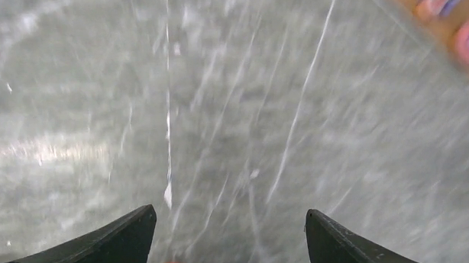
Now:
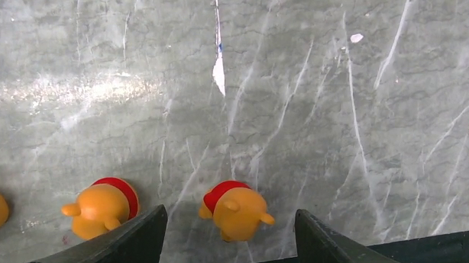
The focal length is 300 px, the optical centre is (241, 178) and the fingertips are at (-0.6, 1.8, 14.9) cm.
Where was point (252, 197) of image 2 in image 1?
out of view
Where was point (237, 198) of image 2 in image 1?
out of view
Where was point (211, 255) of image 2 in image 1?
out of view
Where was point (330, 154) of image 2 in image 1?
[238, 244]
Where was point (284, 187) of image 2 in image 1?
out of view
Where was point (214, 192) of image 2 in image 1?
out of view
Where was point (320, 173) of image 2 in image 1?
[231, 257]
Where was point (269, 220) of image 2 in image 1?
out of view
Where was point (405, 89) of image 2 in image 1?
[286, 204]
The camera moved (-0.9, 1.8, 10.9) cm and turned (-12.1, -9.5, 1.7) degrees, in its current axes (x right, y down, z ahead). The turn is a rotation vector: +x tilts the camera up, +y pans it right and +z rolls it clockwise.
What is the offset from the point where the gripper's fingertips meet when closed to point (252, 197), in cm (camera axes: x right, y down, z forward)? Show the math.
Match in image 1: out of view, so can't triangulate
Depth by eye ≈ 13.7 cm
Right of the camera = (x − centre x) × depth / focal length = (252 − 241) × 13.7 / 300 = 0.5 cm
Down from the camera = (y − centre y) × depth / focal length = (197 − 178) × 13.7 / 300 = 0.9 cm
Offset = (right, down, depth) − fingertips = (0.5, 0.9, 13.7) − (-0.6, 1.8, 14.9) = (1.1, -0.9, -1.2) cm
If I closed now, would that point be between the fingertips? maybe
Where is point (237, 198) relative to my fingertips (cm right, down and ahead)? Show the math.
Match in image 1: out of view, so can't triangulate
Depth by eye ≈ 13.7 cm
Right of the camera = (x − centre x) × depth / focal length = (237 − 241) × 13.7 / 300 = -0.2 cm
Down from the camera = (y − centre y) × depth / focal length = (198 − 178) × 13.7 / 300 = 0.9 cm
Offset = (right, down, depth) − fingertips = (-0.2, 0.9, 13.7) − (-0.6, 1.8, 14.9) = (0.4, -0.9, -1.2) cm
If I closed now, would that point be between the fingertips? maybe
